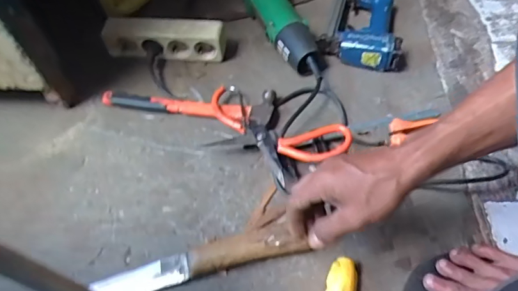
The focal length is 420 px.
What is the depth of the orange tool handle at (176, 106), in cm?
62.8
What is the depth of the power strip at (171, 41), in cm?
69.2
